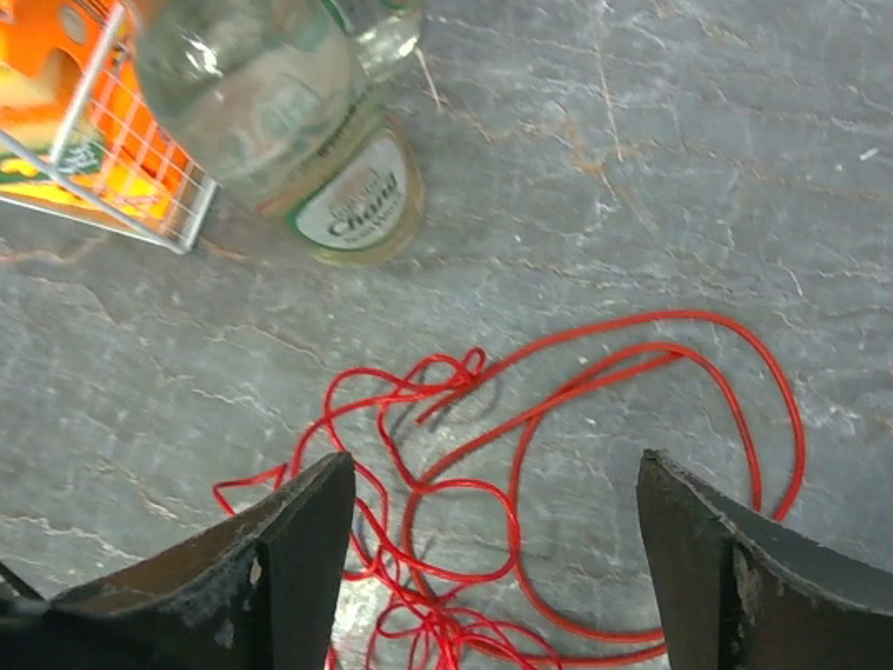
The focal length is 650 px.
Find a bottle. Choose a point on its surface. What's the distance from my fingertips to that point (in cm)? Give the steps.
Where the fingertips would meet: at (493, 472), depth ≈ 14.9 cm
Bottle: at (252, 79), depth ≈ 18.5 cm
Ahead = object depth - fingertip depth = 18.5 - 14.9 = 3.6 cm
Right of the fingertips ≈ -7.0 cm
Down from the fingertips ≈ -10.8 cm
Distance = √(ahead² + right² + down²) = √(3.6² + (-7.0)² + (-10.8)²) = 13.4 cm
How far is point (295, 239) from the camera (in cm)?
25.3
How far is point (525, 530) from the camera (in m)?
0.267
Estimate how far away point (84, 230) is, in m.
0.329
